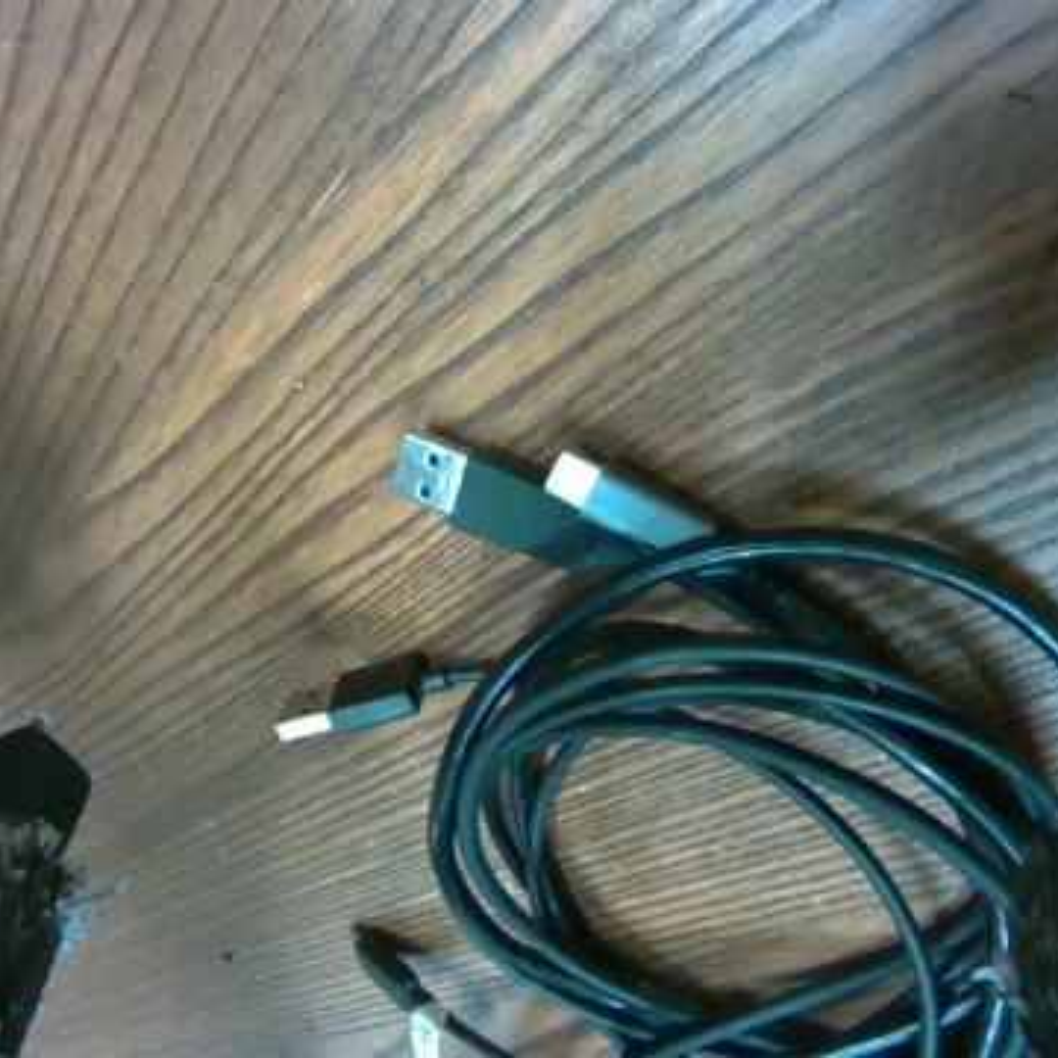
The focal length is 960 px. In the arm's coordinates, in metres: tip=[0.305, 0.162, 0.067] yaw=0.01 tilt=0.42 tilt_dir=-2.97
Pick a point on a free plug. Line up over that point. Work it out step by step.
Free plug: at (506, 498)
Going straight down, the gripper lands at: (730, 557)
Offset right in the image ~ -0.039 m
Offset up in the image ~ 0.002 m
Image right, in the arm's axes = (cos(yaw), sin(yaw)) = (cos(0.01), sin(0.01)) = (1.000, 0.010)
Image up, in the arm's axes = (-sin(yaw), cos(yaw)) = (-0.010, 1.000)
Move = offset right * image right + offset up * image up = -0.039 * (1.000, 0.010) + 0.002 * (-0.010, 1.000) = (-0.039, 0.002) m
New position = tip + move = (0.305, 0.162) + (-0.039, 0.002) = (0.266, 0.164) m
Distance to move = sqrt((-0.039)**2 + 0.002**2) = 0.039 m
Lined up already (within 0.02 m)? 0.039 >= 0.02, so no
